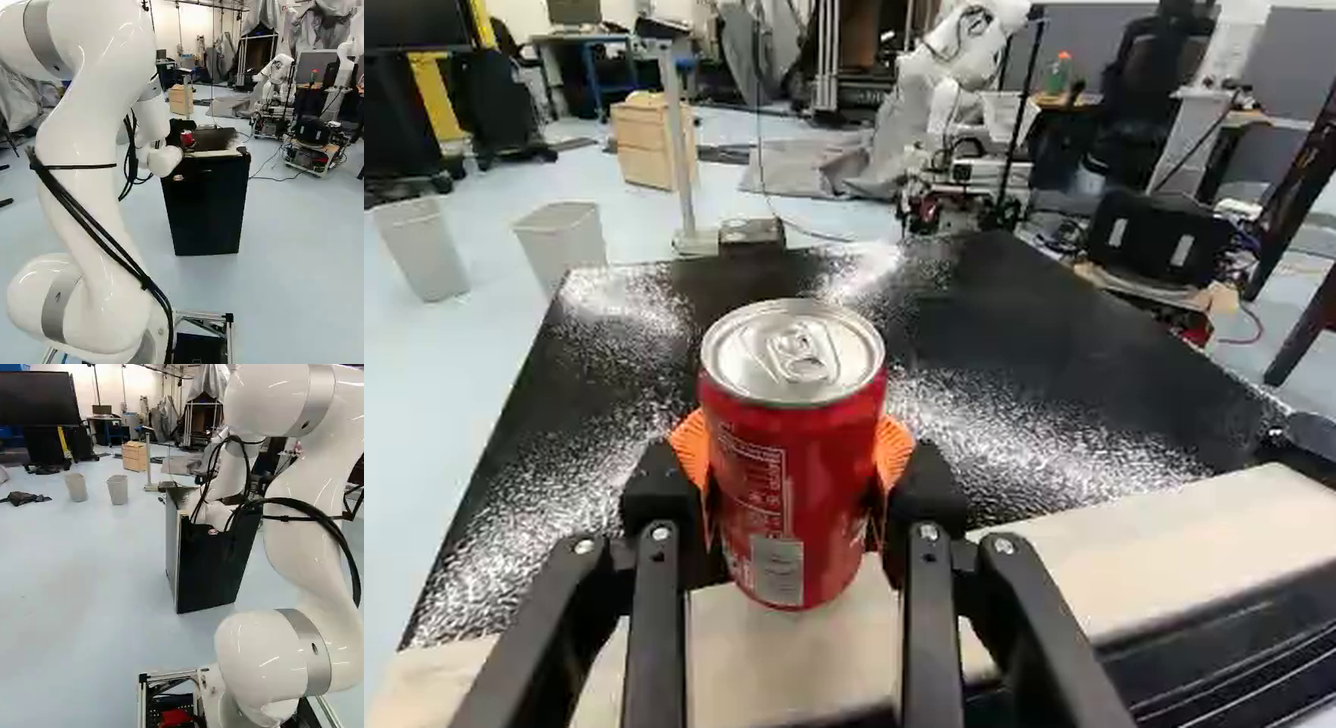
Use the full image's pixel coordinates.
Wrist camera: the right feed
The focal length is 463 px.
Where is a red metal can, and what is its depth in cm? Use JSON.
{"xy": [793, 487], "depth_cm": 13.6}
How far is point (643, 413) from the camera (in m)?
0.285
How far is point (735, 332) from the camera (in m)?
0.143
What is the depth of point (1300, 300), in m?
2.039
